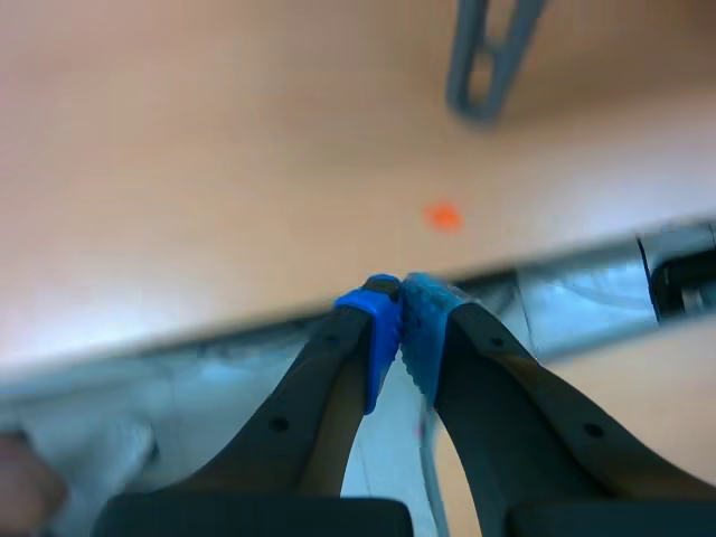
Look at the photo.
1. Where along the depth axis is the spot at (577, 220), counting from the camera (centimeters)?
Looks like 34.8 centimeters.
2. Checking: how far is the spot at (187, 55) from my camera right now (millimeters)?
402 millimeters from the camera.
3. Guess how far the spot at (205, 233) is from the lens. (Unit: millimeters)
It's roughly 389 millimeters from the lens.
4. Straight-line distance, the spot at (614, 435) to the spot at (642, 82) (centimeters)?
They're about 39.2 centimeters apart.
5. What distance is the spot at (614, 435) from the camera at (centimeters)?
6.5 centimeters from the camera.
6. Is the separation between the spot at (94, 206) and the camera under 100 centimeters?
Yep
